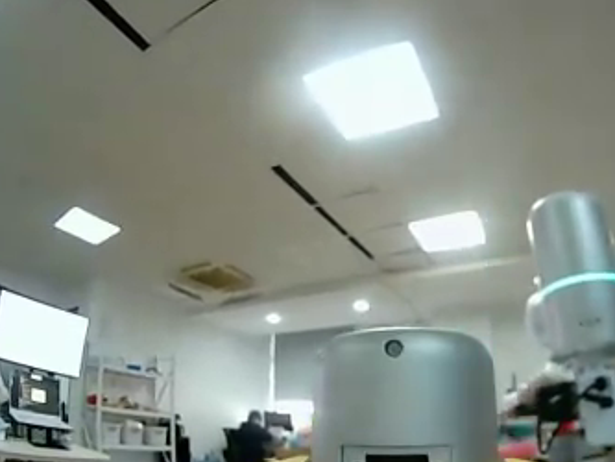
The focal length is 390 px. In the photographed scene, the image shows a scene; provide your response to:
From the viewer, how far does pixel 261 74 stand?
81.36 inches

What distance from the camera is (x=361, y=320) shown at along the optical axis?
17.561 ft

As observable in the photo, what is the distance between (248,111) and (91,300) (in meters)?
3.563

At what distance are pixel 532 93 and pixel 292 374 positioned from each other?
4.838 metres

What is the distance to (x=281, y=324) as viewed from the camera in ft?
18.543

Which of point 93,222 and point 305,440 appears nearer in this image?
point 305,440

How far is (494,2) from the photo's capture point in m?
1.489

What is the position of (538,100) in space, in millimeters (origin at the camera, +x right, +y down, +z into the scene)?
(1306, -842, 1964)

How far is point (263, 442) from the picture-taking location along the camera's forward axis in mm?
4808

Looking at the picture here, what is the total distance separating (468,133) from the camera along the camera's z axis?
91.48 inches

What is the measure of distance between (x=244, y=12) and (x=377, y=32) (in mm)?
663

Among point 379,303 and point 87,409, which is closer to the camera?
point 87,409

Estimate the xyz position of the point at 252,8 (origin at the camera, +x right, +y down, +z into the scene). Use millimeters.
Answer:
(-335, -1078, 1685)

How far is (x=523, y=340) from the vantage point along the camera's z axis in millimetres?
4204

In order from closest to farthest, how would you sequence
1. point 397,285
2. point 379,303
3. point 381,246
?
point 381,246, point 397,285, point 379,303

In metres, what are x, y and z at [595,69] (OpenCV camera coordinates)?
(1.512, -1.009, 1.639)

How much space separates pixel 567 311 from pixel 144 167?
2937 mm

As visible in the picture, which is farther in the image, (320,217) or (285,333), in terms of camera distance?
(285,333)

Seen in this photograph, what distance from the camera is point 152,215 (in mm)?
3366

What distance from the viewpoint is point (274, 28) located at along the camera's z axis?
5.878ft

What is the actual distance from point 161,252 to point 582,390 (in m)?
4.160

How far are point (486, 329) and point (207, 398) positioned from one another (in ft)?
13.051

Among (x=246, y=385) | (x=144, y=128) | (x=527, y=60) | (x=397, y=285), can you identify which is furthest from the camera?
(x=246, y=385)
